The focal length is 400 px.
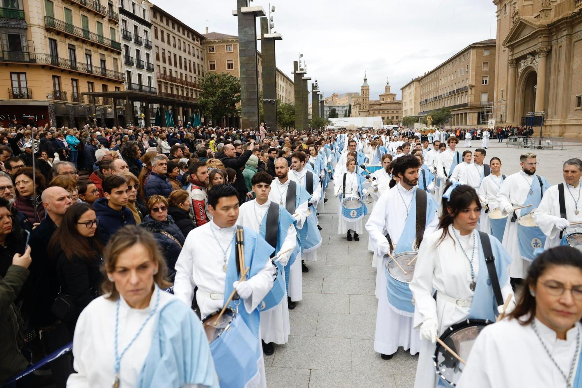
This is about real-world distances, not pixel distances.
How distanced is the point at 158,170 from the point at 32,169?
5.01 ft

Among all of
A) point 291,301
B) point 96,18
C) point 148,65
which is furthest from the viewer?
point 148,65

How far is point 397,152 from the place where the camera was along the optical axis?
15750mm

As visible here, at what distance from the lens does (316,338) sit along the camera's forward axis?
15.2 ft

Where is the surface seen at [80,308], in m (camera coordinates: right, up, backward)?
(-1.66, -0.90, -3.15)

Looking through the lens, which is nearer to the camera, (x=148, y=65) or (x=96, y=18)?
(x=96, y=18)

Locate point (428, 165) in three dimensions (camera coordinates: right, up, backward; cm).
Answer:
(431, 90, -1258)

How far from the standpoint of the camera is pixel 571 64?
1420 inches

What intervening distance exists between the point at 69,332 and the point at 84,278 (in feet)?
2.55

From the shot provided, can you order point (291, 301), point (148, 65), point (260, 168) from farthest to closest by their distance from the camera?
point (148, 65), point (260, 168), point (291, 301)

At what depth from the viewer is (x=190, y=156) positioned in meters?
9.85

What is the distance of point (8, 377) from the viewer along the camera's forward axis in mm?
2754

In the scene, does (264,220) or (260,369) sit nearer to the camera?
(260,369)

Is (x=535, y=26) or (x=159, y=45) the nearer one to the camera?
(x=535, y=26)

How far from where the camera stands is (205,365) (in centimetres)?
202

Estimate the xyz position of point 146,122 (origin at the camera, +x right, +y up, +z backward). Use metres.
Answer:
(-10.10, 5.03, -28.05)

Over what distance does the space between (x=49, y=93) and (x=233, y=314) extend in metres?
32.8

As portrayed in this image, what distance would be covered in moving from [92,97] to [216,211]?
3169 centimetres

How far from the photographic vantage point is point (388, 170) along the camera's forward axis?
7.17m

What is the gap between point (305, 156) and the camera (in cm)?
802

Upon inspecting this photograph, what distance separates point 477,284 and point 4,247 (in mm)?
3708

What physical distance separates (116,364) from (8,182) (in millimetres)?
3304

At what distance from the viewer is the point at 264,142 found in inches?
517
